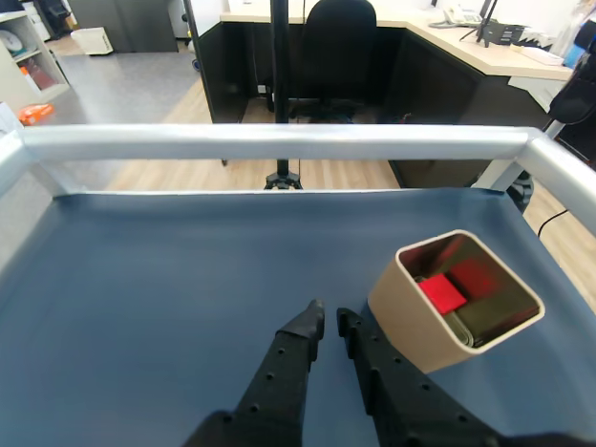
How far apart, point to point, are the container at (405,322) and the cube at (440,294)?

Approximately 0.050 m.

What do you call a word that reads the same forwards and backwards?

A palindrome

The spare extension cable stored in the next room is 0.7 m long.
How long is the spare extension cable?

The spare extension cable is 0.7 m long.

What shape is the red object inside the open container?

Like a cube or block

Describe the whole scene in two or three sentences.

A dark gripper points over a blue surface bordered by a white frame, with an open beige container holding a red block on the right. Behind the frame is an office area with a light-topped desk, a black chair and a wood-look floor. Shelves stand at the far left.

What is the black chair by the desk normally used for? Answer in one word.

Sitting

